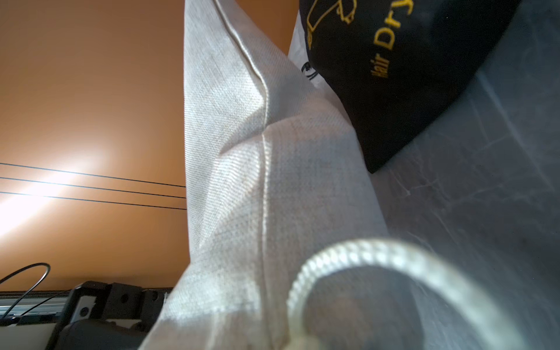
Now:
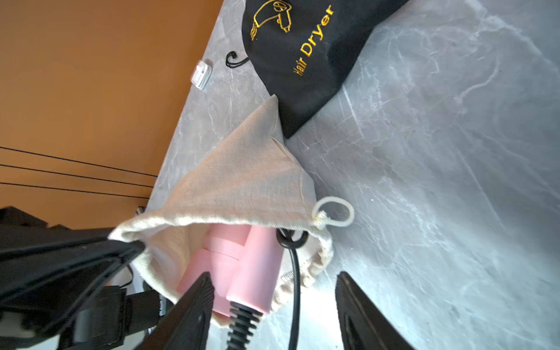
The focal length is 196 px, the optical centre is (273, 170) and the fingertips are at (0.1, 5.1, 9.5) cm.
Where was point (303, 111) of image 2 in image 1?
[396, 132]
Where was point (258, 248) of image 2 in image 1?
out of view
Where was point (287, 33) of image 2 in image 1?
[351, 25]
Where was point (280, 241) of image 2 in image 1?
out of view
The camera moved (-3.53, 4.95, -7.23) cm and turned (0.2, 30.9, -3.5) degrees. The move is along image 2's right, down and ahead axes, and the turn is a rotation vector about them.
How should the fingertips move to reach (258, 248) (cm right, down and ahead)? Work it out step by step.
Match in image 1: out of view, so can't triangulate
Estimated depth ≈ 14.9 cm
Right of the camera ≈ -1.1 cm
Down from the camera ≈ 5.5 cm
Offset = (right, down, depth) - fingertips = (-1.1, 5.5, 14.9) - (0.1, 5.1, 9.5) = (-1.2, 0.4, 5.4) cm
Would closing now pinch that exact spot? no
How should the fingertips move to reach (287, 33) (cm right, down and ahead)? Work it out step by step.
Match in image 1: (351, 25)
Lens distortion: small
Without the rotation = (351, 25) rotated by (-0.2, -30.9, 3.5) degrees = (249, 38)
Shift in x = 249 - 287 = -38 px
Pixels from centre = 249 - 273 = -24 px
Depth = (focal length × move right - pixels from centre × move ahead) / shift = (196 × (-3.53) - (-24) × (-7.23)) / (-38) = (-691.88 - 173.52) / (-38) = -865.4 / (-38) = 22.8 cm
Right of the camera ≈ 1.6 cm
Down from the camera ≈ -14.8 cm
Offset = (right, down, depth) - fingertips = (1.6, -14.8, 22.8) - (0.1, 5.1, 9.5) = (1.5, -19.9, 13.3) cm
Would closing now pinch that exact spot? no
